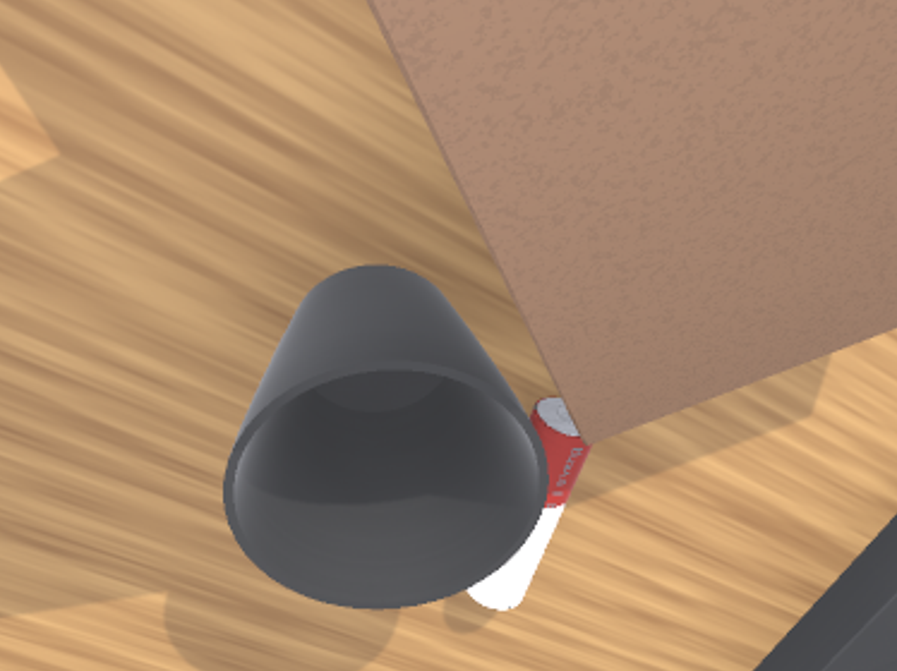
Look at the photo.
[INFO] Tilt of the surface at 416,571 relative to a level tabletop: 81°
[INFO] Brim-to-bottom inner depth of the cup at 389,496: 2 in
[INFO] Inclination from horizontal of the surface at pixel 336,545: 80°
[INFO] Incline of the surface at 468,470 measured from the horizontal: 79°
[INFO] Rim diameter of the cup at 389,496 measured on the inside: 2 in
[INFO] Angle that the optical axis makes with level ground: 58°
